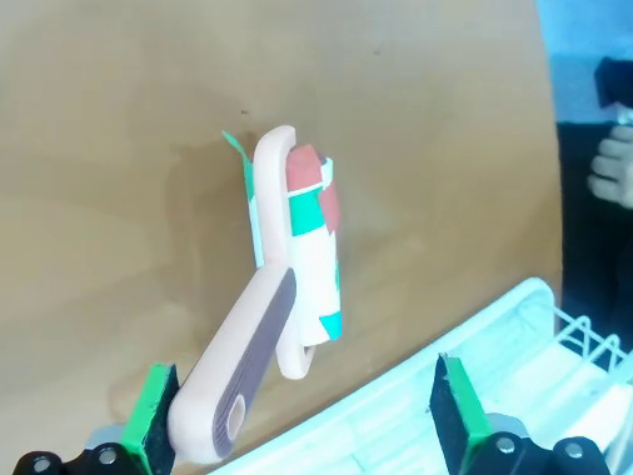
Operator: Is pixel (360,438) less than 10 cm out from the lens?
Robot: No
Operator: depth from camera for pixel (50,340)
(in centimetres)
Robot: It's about 23.1 cm away.
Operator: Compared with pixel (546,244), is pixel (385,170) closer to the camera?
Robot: Yes
